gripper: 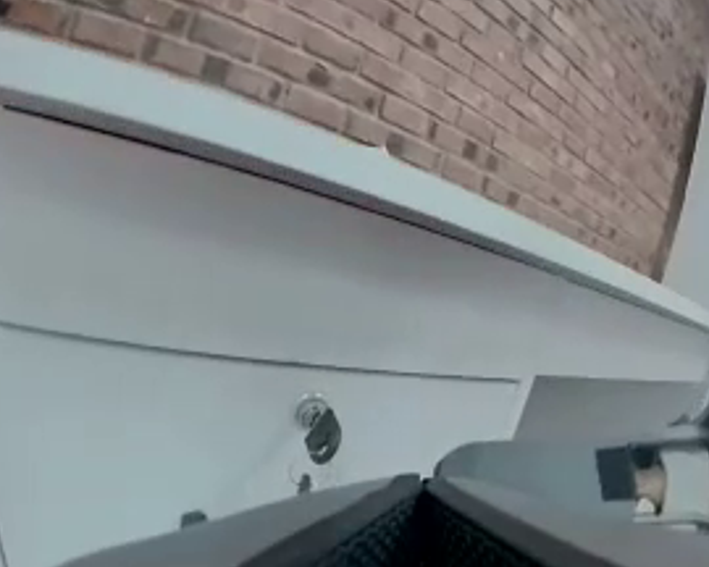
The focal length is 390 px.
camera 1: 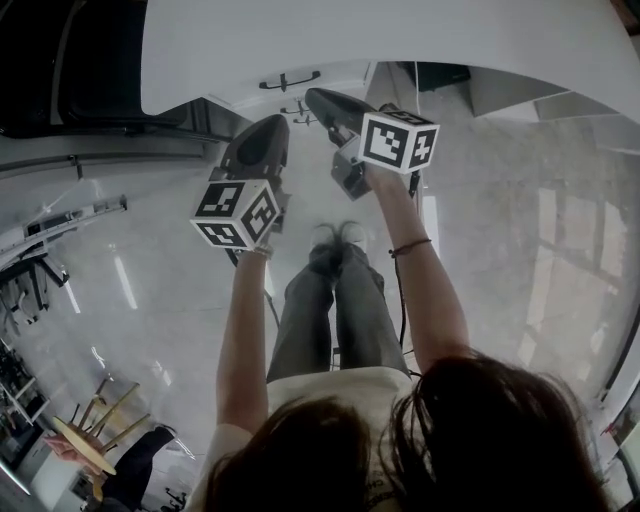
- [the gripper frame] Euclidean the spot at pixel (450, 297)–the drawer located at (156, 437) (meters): 0.16
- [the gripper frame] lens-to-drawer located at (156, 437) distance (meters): 0.17
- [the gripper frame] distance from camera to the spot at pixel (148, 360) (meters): 0.16
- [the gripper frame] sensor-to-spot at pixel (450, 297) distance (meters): 0.21
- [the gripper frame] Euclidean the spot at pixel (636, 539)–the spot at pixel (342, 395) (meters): 0.16
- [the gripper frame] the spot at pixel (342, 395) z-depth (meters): 0.20
